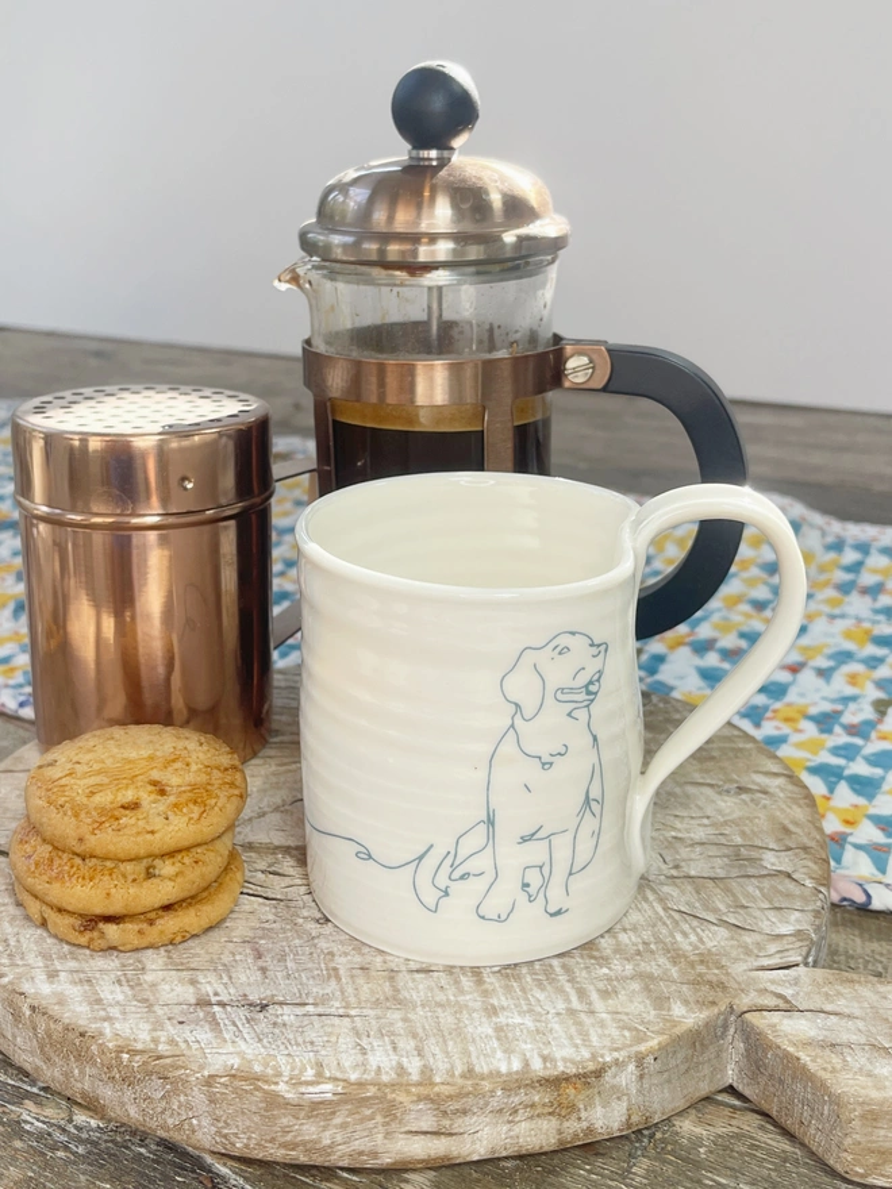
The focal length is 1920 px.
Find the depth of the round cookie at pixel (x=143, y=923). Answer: About 0.478 m from the camera.
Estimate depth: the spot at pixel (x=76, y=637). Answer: Roughly 0.549 m.
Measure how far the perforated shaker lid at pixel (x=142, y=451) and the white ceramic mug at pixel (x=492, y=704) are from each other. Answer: Straight line: 0.134 m.
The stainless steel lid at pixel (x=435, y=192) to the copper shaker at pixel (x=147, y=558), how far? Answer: Close to 0.131 m.
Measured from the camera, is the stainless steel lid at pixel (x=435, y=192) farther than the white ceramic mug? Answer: Yes.
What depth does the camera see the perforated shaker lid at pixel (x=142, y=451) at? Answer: The camera is 0.528 m from the perforated shaker lid at pixel (x=142, y=451).
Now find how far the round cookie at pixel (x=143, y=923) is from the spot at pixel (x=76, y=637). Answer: About 0.104 m, straight-line.
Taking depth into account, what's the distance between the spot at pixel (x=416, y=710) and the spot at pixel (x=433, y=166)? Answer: Roughly 0.178 m in a straight line.
